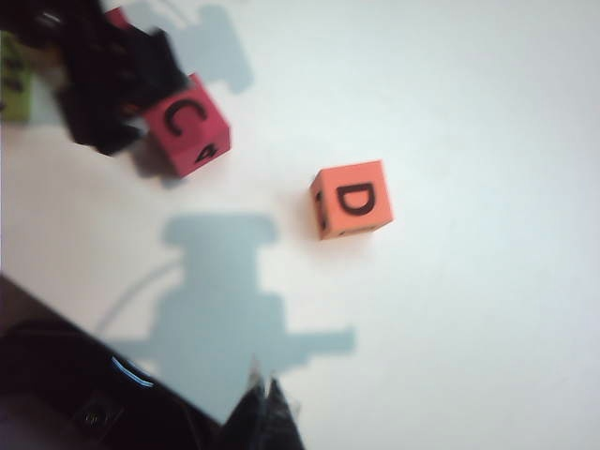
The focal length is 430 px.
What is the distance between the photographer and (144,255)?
351 millimetres

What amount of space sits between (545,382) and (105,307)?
38.4 cm

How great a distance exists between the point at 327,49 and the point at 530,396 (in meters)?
0.37

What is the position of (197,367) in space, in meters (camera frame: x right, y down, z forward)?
(-0.086, 0.115, 0.342)

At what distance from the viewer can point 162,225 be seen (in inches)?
14.05

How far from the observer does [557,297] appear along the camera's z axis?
401 millimetres

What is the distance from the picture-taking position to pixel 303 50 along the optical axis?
40.3 cm

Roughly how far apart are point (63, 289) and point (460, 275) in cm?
33.6

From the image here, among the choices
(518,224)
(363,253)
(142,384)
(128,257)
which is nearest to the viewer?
(128,257)

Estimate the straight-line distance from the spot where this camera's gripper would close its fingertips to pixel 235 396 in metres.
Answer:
0.27

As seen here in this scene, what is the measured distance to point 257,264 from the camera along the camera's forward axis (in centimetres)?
36.3

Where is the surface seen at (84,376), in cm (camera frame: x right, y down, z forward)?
(-46.2, 32.0, 89.7)

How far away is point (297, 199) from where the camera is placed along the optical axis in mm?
378

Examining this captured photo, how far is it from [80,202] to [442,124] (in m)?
0.33

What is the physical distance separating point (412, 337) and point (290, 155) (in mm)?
194

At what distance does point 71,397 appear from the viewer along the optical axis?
88.3cm

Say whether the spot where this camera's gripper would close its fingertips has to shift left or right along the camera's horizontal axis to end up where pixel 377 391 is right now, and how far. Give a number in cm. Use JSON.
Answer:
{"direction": "right", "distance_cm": 7.0}

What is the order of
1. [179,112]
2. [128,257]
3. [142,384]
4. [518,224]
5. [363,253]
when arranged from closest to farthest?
[179,112] < [128,257] < [363,253] < [518,224] < [142,384]

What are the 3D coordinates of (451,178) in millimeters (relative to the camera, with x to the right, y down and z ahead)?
(138, -43, 405)

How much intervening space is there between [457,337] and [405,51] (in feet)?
0.90

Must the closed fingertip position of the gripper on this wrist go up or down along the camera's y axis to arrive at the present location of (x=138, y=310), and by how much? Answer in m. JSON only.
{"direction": "down", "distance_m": 0.033}

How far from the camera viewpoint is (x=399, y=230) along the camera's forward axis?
1.274 ft

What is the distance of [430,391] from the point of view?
368mm

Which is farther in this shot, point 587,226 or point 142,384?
point 142,384

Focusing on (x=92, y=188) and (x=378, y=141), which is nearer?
(x=92, y=188)

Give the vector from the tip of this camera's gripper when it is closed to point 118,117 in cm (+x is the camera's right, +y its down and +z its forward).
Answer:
(-7.0, -8.2, 8.6)

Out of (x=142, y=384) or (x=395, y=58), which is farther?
(x=142, y=384)
